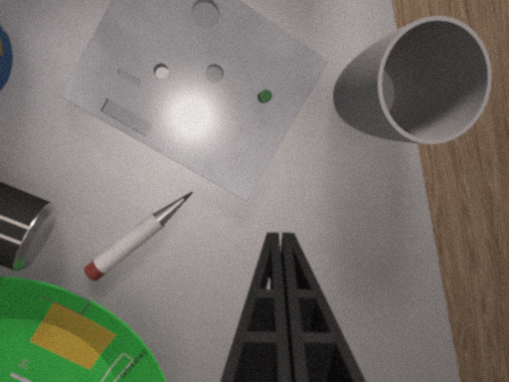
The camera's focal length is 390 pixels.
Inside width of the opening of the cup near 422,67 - 7.0 centimeters
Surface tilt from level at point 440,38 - 89 deg
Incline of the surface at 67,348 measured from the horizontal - 0 deg
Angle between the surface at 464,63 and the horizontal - 89 deg
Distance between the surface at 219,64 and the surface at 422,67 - 15.4 centimeters
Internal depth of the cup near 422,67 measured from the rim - 9.8 centimeters
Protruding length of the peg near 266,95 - 1.4 centimeters
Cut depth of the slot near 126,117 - 0.7 centimeters
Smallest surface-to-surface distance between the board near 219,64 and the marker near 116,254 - 1.6 centimeters
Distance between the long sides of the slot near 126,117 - 1.0 centimeters
